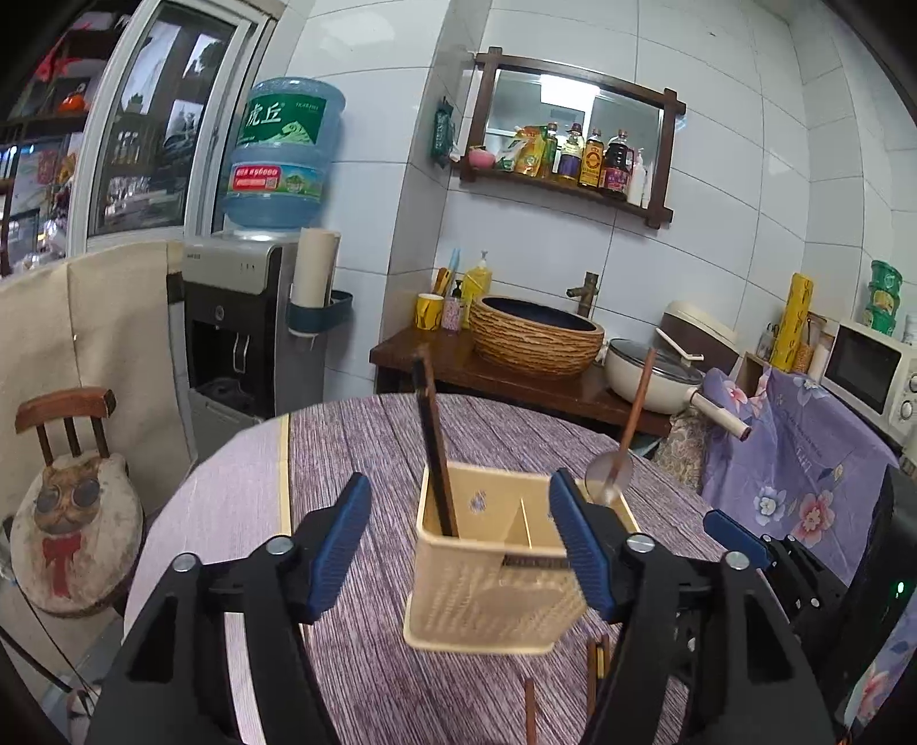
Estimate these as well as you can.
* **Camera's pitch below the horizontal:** 21 degrees
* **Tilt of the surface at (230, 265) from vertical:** 0 degrees
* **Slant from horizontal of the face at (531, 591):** 90 degrees
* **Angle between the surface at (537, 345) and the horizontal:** 83 degrees
